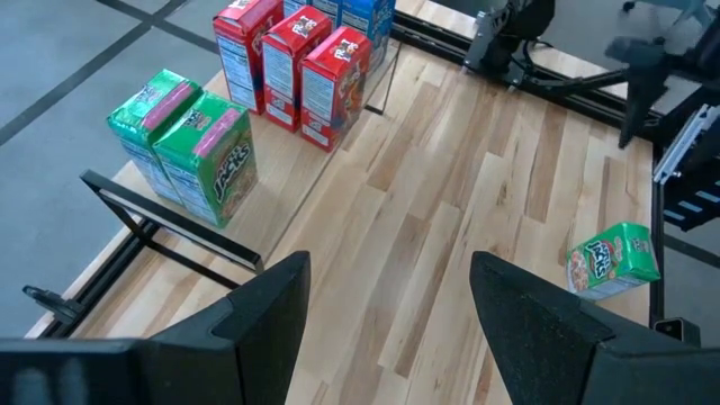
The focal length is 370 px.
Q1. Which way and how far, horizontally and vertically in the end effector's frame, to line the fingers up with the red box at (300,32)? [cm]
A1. left: 7.3; up: 9.5

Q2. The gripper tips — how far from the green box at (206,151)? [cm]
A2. 23.3

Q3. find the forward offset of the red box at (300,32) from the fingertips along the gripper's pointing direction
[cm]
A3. 30.4

